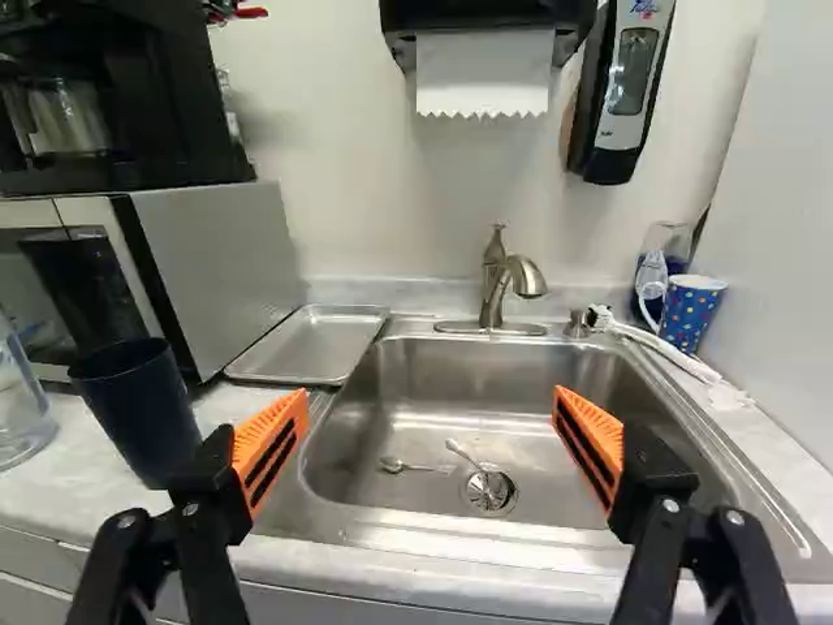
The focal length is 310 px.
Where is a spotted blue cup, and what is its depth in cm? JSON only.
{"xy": [693, 298], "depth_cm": 56.2}
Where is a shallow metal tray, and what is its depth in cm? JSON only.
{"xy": [316, 348], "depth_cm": 65.9}
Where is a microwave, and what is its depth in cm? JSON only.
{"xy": [191, 266], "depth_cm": 47.0}
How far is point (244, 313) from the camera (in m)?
0.594
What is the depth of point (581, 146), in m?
0.593
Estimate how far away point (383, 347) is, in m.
0.698
